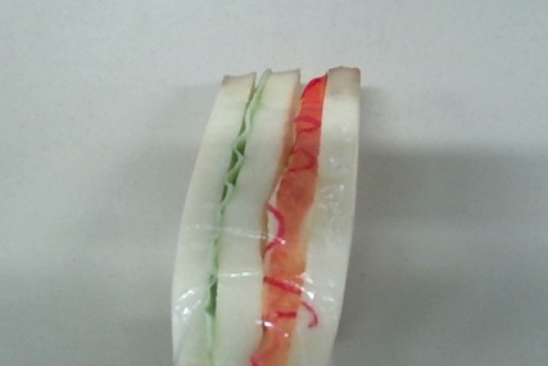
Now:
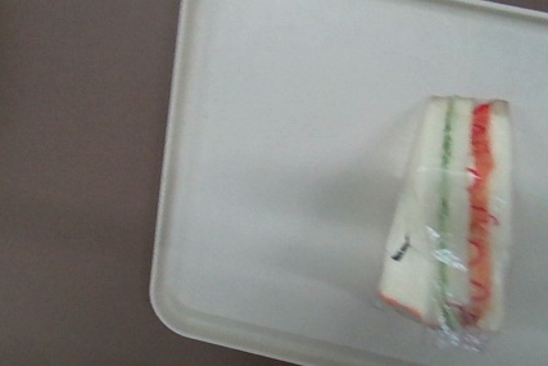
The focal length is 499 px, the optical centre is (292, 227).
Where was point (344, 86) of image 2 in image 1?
[93, 85]
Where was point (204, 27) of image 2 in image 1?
out of view
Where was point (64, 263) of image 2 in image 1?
out of view
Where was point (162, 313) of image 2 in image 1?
out of view
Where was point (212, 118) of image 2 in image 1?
out of view
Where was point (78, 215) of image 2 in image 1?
out of view
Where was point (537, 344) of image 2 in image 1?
out of view
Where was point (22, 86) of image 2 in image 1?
out of view
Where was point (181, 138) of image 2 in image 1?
out of view
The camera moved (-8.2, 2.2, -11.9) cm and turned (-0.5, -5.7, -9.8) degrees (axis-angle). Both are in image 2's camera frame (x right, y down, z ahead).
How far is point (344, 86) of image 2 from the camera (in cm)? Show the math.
Same point in image 1: (93, 85)
Lens distortion: small
With the camera's turn undone = (93, 85) rotated by (0.5, 5.7, 9.8) degrees = (174, 58)
Parallax in x = 174 - 344 = -170 px
Pixels from centre = 174 - 292 = -118 px
Depth = (focal length × move right - pixels from centre × move ahead) / parallax = (499 × (-8.2) - (-118) × (-11.9)) / (-170) = (-4091.8 - 1404.2) / (-170) = -5496 / (-170) = 32.3 cm
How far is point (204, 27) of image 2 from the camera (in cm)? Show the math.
Same point in image 1: out of view, so can't triangulate
Depth by eye ≈ 32.2 cm
